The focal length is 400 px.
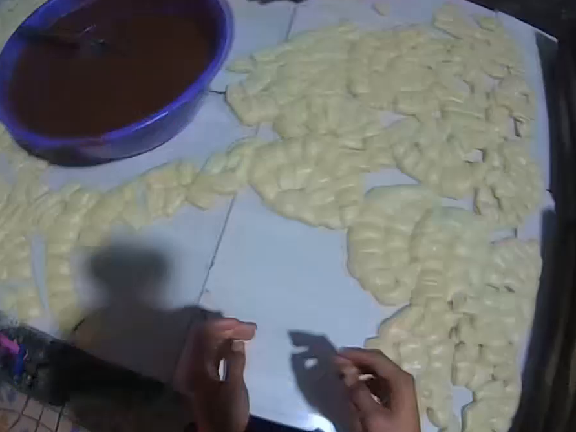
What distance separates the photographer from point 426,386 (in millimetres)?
523

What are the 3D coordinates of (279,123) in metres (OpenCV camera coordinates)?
(-0.010, -0.155, 0.660)

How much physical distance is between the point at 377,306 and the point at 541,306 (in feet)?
1.056

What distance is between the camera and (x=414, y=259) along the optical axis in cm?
58.2

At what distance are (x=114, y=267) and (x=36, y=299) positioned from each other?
0.477 ft

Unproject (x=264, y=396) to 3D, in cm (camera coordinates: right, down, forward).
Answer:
(-2.4, 25.2, 51.8)

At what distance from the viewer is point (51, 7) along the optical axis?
572 mm

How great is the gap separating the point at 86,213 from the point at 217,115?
10.93 inches

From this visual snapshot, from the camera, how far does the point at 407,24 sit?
77.1 cm

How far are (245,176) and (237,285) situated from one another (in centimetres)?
17.2

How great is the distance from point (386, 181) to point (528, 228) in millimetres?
289

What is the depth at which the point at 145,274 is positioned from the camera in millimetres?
562

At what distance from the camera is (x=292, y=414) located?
507mm

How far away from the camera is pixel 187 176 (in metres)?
0.616

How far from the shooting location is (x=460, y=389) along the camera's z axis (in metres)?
0.525

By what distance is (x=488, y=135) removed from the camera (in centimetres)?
67.3

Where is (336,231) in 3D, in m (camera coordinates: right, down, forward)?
(0.074, 0.023, 0.599)
